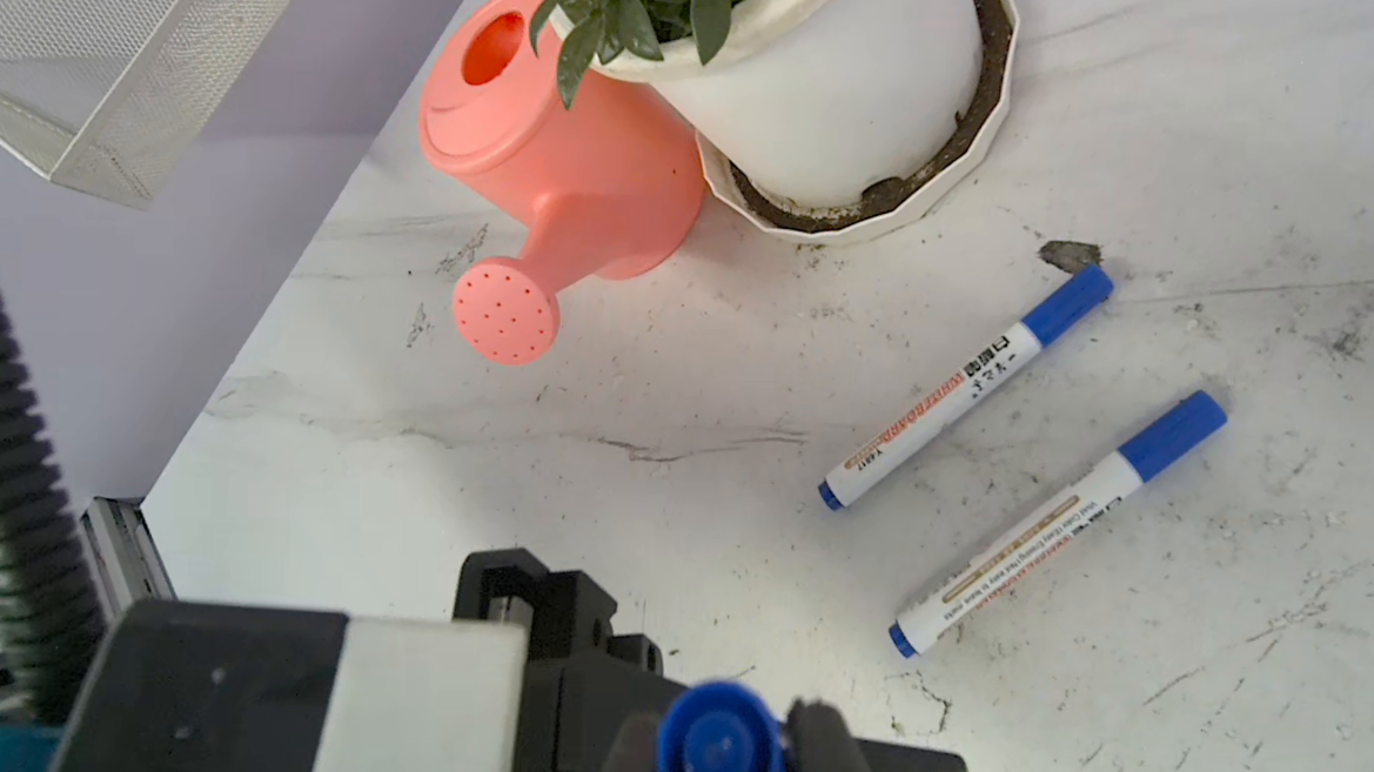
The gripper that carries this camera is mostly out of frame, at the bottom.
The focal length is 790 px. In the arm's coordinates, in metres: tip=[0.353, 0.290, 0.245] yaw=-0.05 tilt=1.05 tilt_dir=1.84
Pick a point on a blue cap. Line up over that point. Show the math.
Blue cap: pixel (719, 758)
Where the gripper would land: (1044, 771)
Error right in the image ≈ 0.009 m, ignoring height (the point only appears left of the landing spot because of the viewpoint)
Error up in the image ≈ -0.001 m
Image right, in the arm's axes = (cos(yaw), sin(yaw)) = (cos(-0.05), sin(-0.05)) = (0.999, -0.050)
Image up, in the arm's axes = (-sin(yaw), cos(yaw)) = (0.050, 0.999)
Move = error right · image right + error up · image up = 0.009 · (0.999, -0.050) + (-0.001) · (0.050, 0.999) = (0.009, -0.001) m
Goal = tip + move = (0.353, 0.290) + (0.009, -0.001) = (0.362, 0.289) m
Distance to move = √(0.009² + (-0.001)²) = 0.009 m
Lined up before the move (within 0.02 m)? 0.009 < 0.02, so yes
